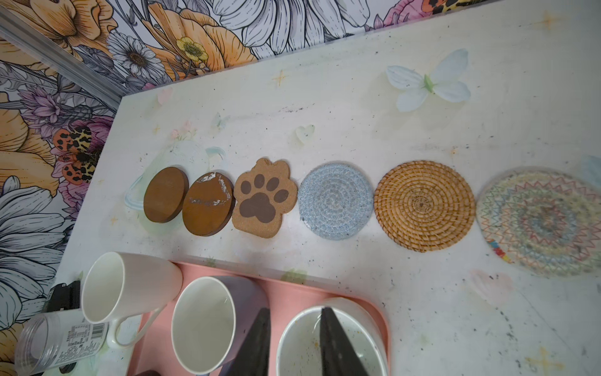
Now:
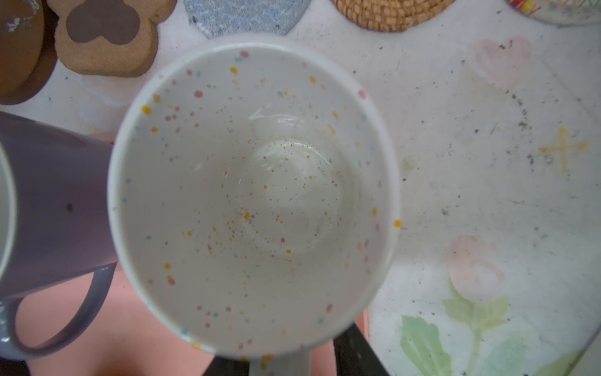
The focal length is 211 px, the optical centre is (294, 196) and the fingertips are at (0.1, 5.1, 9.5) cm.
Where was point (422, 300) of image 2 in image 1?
out of view
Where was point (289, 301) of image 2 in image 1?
out of view
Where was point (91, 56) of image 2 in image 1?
[248, 225]
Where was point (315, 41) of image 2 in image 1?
[368, 244]
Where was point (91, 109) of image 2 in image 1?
[240, 249]
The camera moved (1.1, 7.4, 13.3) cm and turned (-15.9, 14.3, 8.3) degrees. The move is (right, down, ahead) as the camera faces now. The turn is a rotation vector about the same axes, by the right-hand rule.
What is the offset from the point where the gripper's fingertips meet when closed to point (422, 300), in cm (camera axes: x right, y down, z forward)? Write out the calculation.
Match in image 1: out of view, so can't triangulate
Depth by eye: about 14.6 cm
Right of the camera: about 8.8 cm
Down from the camera: about 6.7 cm
Offset = (right, down, depth) - fingertips = (8.8, 6.7, 14.6) - (0.1, 5.1, 9.5) = (8.7, 1.6, 5.1) cm
Is that point where the fingertips would close? no
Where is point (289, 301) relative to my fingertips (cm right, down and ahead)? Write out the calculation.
Match in image 1: out of view, so can't triangulate
Depth by eye: about 8.2 cm
Right of the camera: about -0.2 cm
Down from the camera: about 3.8 cm
Offset = (right, down, depth) - fingertips = (-0.2, 3.8, 8.2) - (0.1, 5.1, 9.5) = (-0.3, -1.3, -1.3) cm
Is that point where the fingertips would close? maybe
